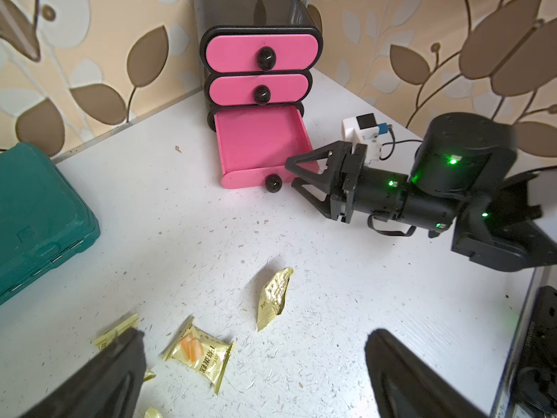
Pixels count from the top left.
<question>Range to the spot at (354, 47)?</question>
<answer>approximately 0.625 meters</answer>
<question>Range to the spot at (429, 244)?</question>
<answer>approximately 0.435 meters</answer>
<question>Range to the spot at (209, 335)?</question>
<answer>approximately 0.297 meters</answer>
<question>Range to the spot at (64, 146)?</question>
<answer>approximately 0.401 meters</answer>
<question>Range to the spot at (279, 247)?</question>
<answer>approximately 0.379 meters</answer>
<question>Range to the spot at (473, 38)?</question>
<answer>approximately 0.485 meters</answer>
